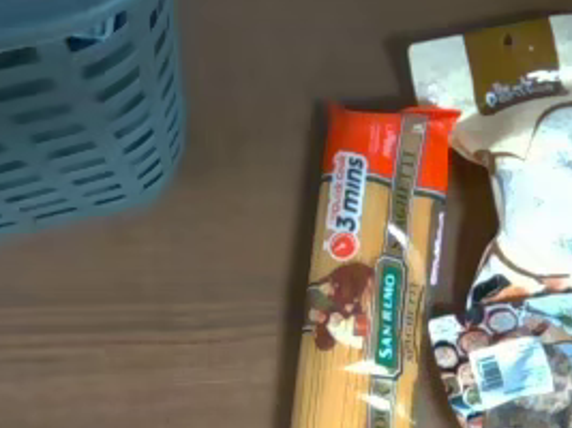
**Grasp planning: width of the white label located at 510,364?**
48 millimeters

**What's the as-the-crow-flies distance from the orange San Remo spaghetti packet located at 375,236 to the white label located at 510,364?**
124 millimeters

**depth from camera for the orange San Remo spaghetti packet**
459 millimeters

